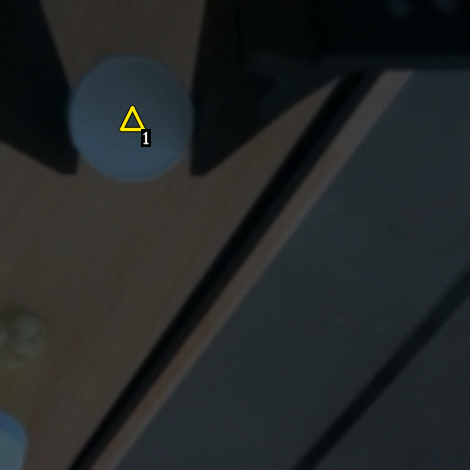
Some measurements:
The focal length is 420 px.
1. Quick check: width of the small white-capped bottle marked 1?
Roughly 0.026 m.
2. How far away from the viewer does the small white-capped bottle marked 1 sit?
It's 0.087 m away.
